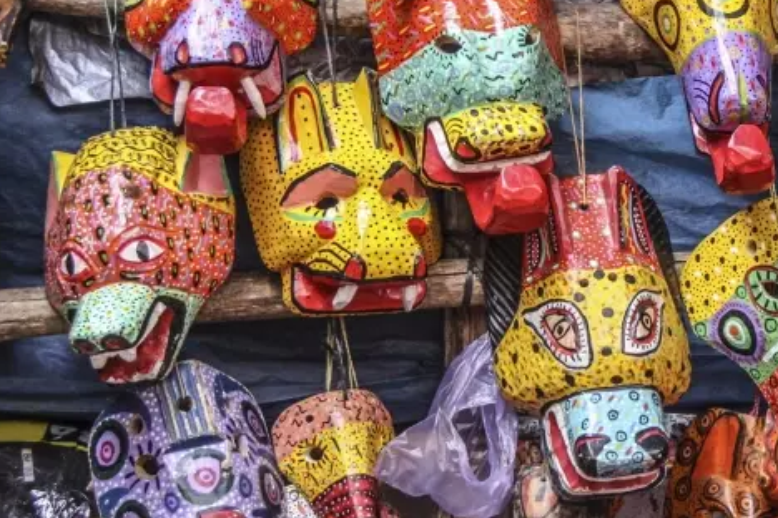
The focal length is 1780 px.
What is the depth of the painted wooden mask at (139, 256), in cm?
228.9
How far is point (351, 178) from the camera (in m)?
2.373
